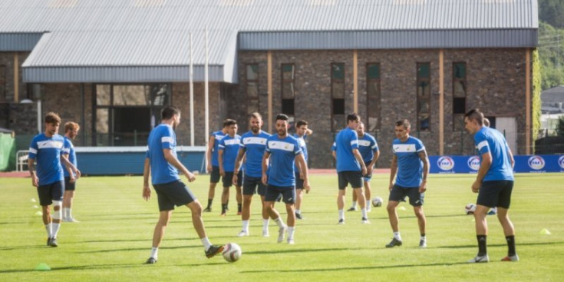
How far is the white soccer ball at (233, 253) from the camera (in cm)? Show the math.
Endpoints: (221, 253), (242, 253)
Actual span ≈ 28.5 cm
Span in pixels = 242 - 221 = 21 px
Focal length ≈ 1100 px
Distance from the camera = focal length × actual span / span in pixels = 1100 × 28.5 / 21 = 1492.9 cm
